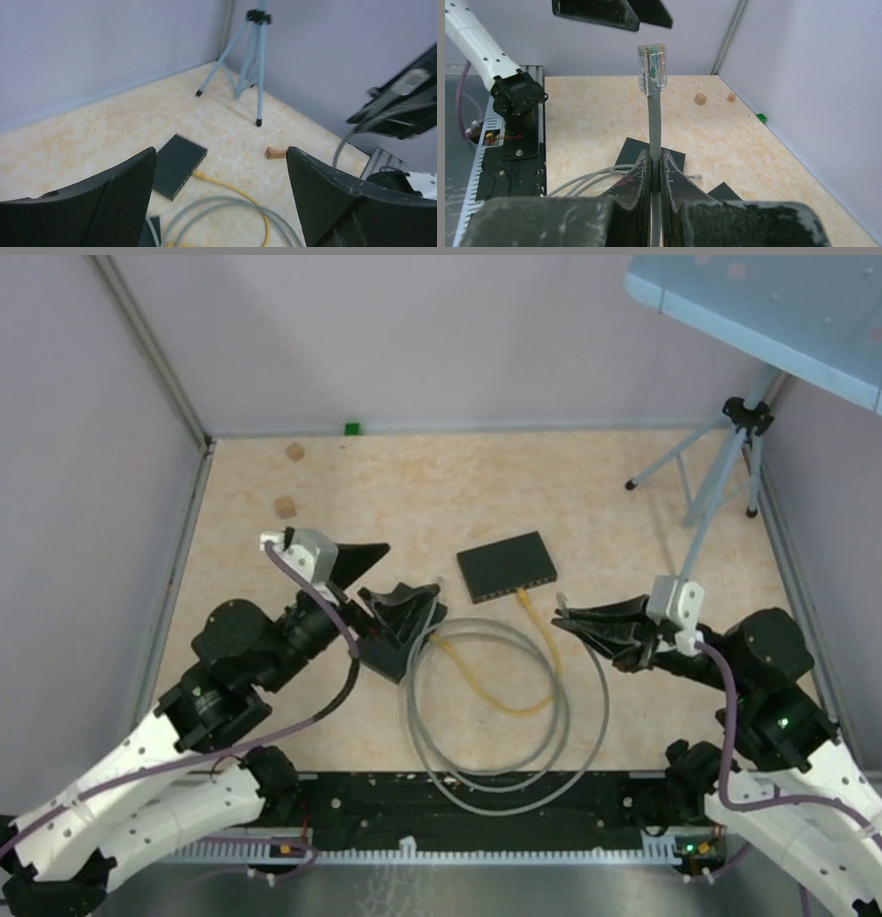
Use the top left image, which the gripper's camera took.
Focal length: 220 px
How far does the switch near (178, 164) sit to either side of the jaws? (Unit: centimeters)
10.6 to the left
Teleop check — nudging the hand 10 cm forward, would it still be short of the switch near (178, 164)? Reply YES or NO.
YES
